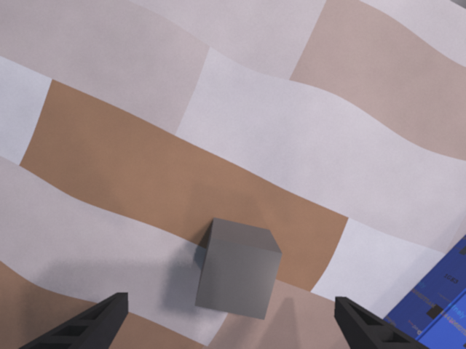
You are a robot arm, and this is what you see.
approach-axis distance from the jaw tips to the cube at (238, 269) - 0.3 in
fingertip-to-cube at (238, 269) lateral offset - right: 0.1 in
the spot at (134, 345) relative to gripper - left: 2.2 in, then down: 1.9 in, then forward: 1.5 in
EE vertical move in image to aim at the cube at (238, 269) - up
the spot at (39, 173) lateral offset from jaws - left: 3.9 in
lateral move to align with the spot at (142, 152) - left: 1.8 in
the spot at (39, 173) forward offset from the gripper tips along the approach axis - 1.4 in
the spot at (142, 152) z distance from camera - 5.3 in
